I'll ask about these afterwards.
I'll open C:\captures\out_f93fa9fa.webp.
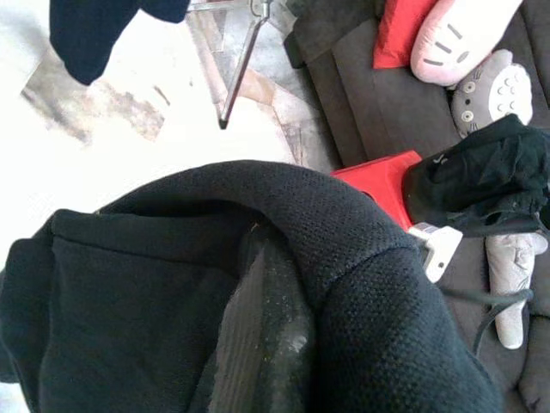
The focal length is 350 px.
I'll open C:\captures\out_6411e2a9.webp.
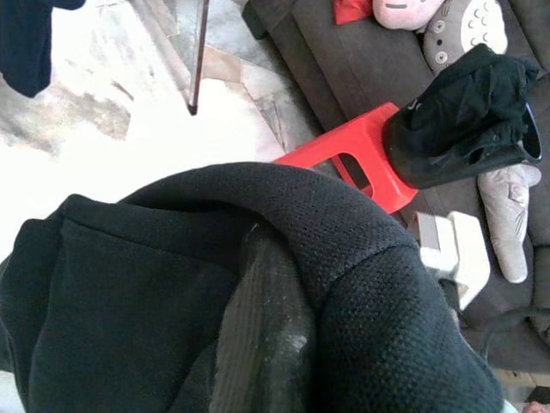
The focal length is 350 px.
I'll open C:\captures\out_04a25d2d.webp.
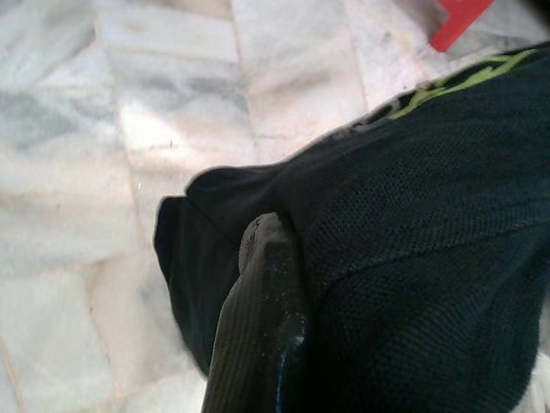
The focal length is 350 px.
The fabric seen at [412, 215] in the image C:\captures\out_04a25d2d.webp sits 7 cm from the camera.
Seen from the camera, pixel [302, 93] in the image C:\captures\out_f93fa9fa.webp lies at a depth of 138 cm.
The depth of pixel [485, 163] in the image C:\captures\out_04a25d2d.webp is 8 cm.
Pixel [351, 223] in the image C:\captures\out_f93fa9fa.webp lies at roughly 6 cm from the camera.
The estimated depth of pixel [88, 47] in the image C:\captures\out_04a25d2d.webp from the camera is 71 cm.
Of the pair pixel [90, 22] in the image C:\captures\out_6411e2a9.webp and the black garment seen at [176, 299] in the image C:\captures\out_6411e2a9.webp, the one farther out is pixel [90, 22] in the image C:\captures\out_6411e2a9.webp.
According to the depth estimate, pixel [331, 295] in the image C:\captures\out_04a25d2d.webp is 6 cm from the camera.
